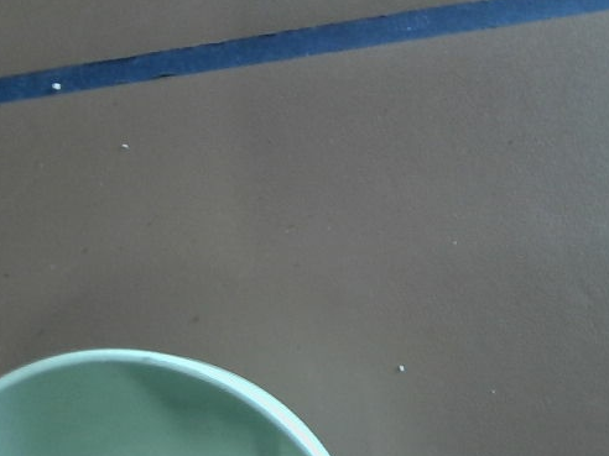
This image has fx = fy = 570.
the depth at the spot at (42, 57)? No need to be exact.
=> 217mm
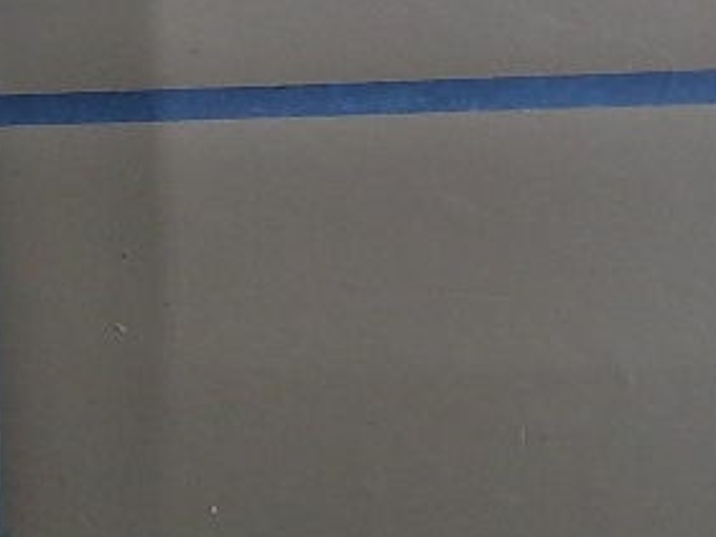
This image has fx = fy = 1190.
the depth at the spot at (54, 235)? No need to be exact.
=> 378mm
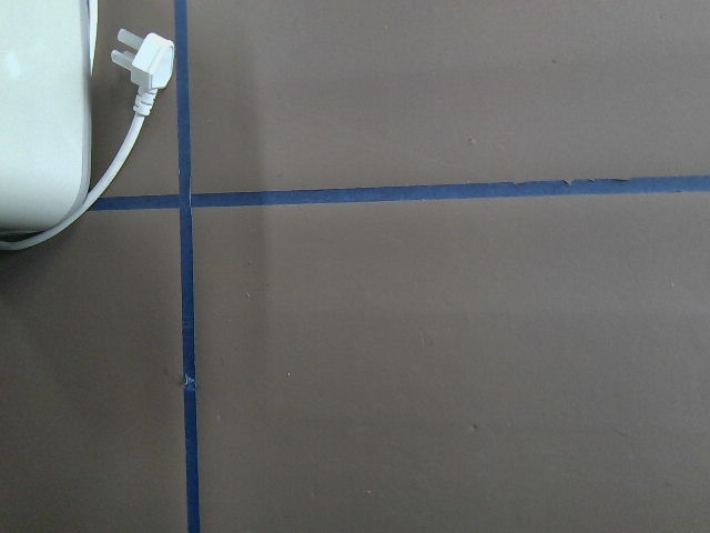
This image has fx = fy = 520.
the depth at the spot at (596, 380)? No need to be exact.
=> 334mm
